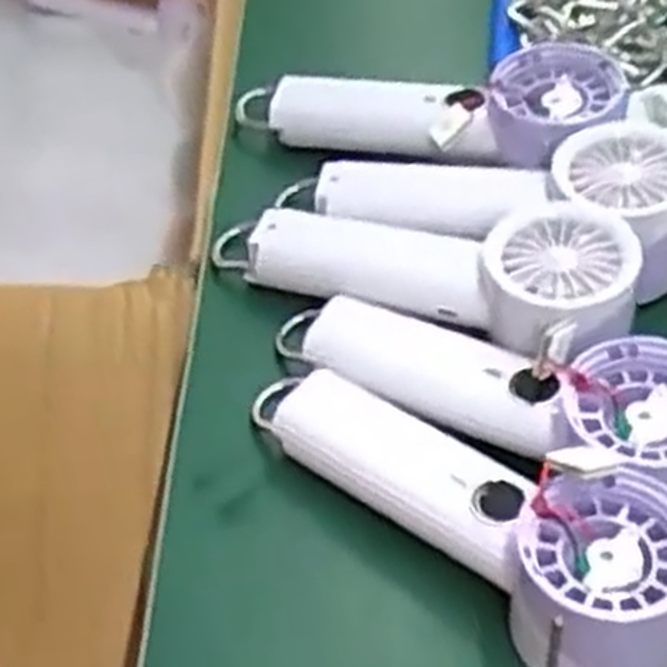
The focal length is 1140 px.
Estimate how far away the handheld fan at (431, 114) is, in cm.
58.7
